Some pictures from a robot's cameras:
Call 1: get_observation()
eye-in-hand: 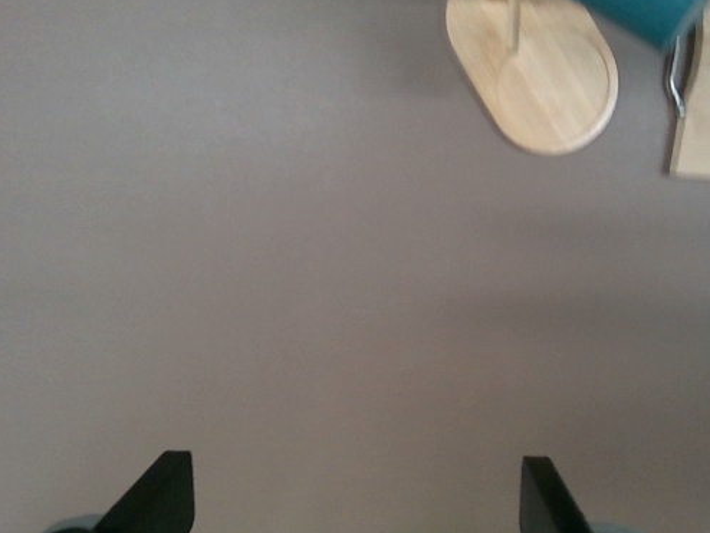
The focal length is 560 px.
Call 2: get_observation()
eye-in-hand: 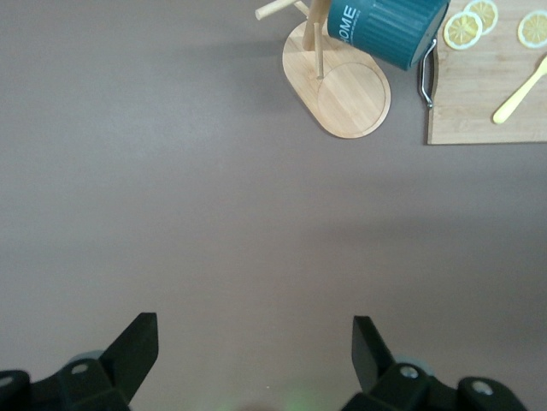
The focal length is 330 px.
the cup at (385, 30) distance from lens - 12.6 inches
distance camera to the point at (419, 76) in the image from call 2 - 22.7 inches
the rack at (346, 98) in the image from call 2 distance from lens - 22.6 inches
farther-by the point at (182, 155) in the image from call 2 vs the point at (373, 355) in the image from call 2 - 19.1 inches
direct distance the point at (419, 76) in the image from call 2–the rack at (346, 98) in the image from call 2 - 5.3 inches
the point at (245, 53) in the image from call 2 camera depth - 22.5 inches
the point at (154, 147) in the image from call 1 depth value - 24.9 inches
